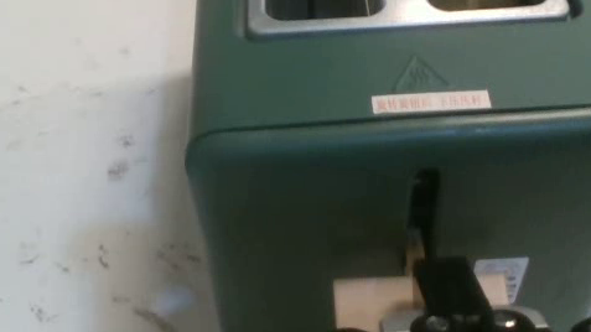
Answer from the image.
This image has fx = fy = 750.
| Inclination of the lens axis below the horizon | 49 degrees |
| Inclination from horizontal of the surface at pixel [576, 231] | 89 degrees |
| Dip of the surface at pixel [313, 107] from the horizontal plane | 2 degrees |
